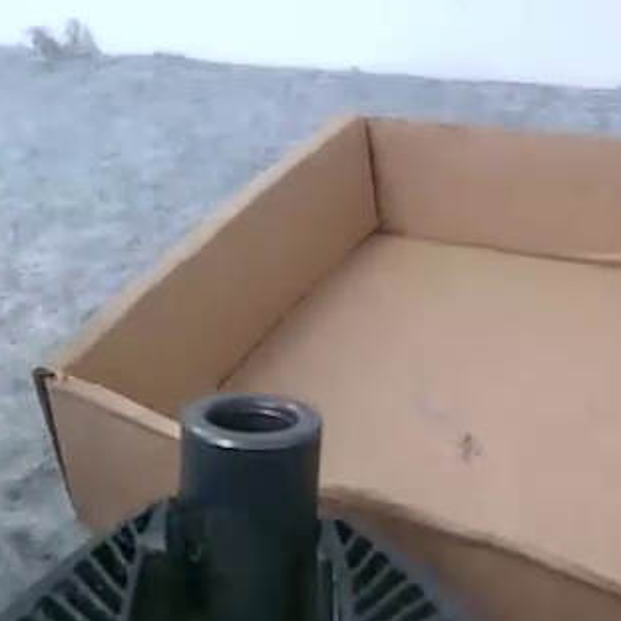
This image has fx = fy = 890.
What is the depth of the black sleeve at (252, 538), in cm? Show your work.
Physical span ≈ 2.0 cm
Endpoints: (168, 537), (319, 539)
Span in pixels = √((319 - 168)² + (539 - 537)²) = 151 px
Distance = focal length · physical span / span in pixels = 890 · 2.0 / 151 = 11.8 cm
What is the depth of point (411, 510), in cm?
13.9
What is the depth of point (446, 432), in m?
0.212
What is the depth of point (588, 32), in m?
0.394
